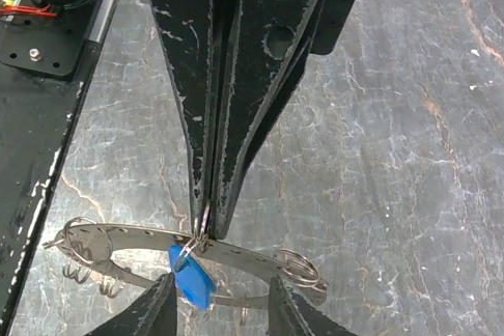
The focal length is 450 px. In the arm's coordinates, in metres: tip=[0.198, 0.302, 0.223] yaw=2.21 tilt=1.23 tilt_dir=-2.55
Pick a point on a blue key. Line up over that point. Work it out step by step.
Blue key: pixel (194, 279)
Where the gripper would land: (212, 301)
Offset right in the image ≈ -0.007 m
Offset up in the image ≈ 0.007 m
Image right, in the arm's axes = (cos(yaw), sin(yaw)) = (cos(2.21), sin(2.21)) = (-0.597, 0.803)
Image up, in the arm's axes = (-sin(yaw), cos(yaw)) = (-0.803, -0.597)
Move = offset right · image right + offset up · image up = -0.007 · (-0.597, 0.803) + 0.007 · (-0.803, -0.597) = (-0.001, -0.010) m
Target = tip + move = (0.198, 0.302) + (-0.001, -0.010) = (0.197, 0.292) m
Length of the move = √((-0.001)² + (-0.010)²) = 0.010 m
Lined up to begin with (within 0.02 m)? 0.010 < 0.02, so yes
